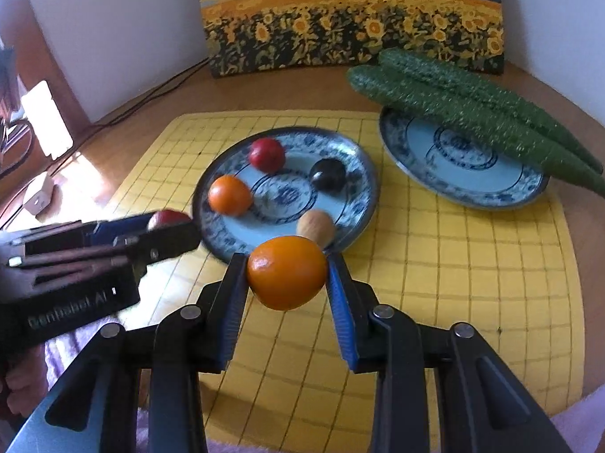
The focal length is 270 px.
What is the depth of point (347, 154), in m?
0.228
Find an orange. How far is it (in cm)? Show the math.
Location: (287, 274)
Edge pixels: (254, 293), (320, 249)
Apparent size = √((320 - 254)² + (293 - 249)²) = 79 px
Actual size ≈ 3.3 cm
Depth = focal length · actual size / apparent size = 270 · 3.3 / 79 = 11.3 cm
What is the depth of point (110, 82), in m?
0.437
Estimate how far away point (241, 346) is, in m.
0.148
